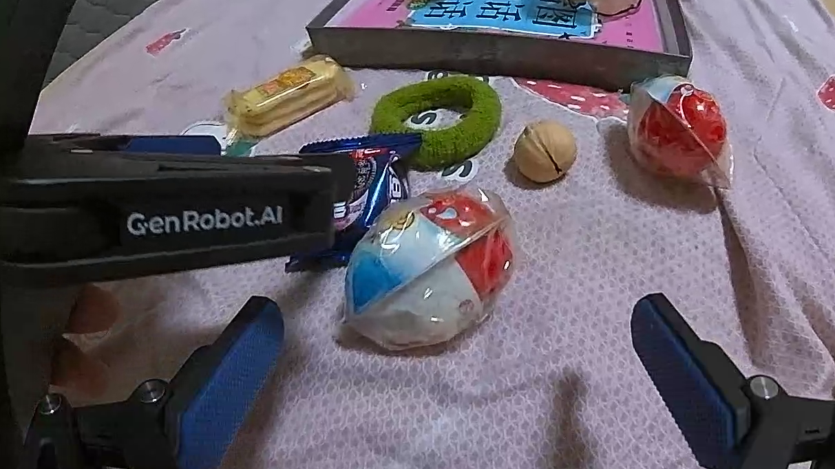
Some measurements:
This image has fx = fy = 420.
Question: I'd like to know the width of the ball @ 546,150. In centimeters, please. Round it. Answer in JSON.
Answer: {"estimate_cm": 3}

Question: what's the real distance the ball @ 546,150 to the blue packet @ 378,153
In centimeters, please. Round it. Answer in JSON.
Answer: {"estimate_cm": 8}

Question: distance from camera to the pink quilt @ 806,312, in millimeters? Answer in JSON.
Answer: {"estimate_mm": 134}

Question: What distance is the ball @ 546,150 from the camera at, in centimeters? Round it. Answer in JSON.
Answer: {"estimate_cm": 20}

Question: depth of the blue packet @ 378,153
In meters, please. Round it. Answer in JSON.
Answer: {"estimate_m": 0.21}

